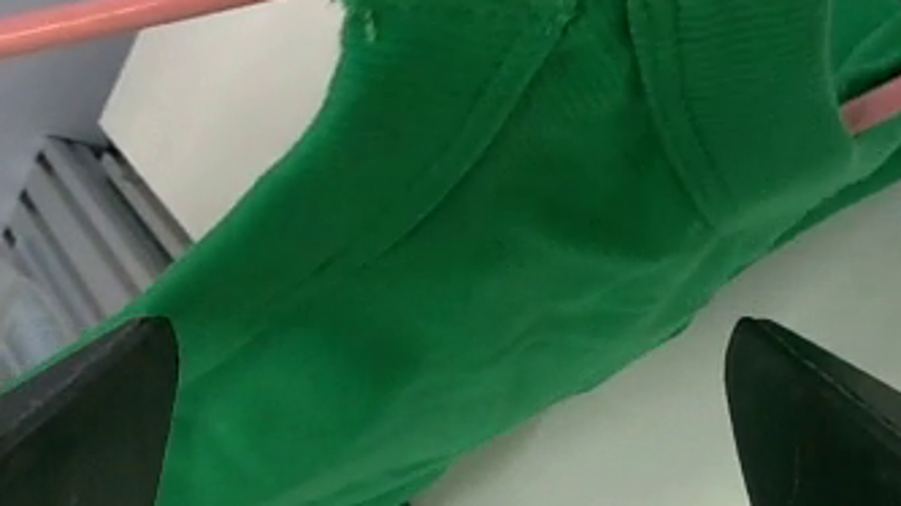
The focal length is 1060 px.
> Along the tool's pointing axis, how far past the tip is the fabric located at 602,55? No need to be exact.
~2 cm
> The fabric located at 602,55: left or right of the hand?
right
